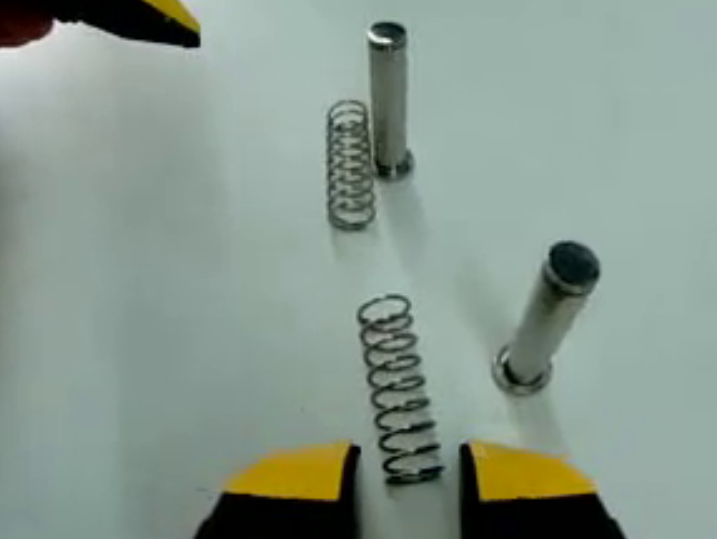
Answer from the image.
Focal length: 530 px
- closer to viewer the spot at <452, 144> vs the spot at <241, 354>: The spot at <241, 354>.
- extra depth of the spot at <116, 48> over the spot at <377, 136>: 7.6 centimeters.
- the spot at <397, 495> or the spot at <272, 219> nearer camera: The spot at <397, 495>.
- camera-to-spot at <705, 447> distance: 12.2 centimeters.
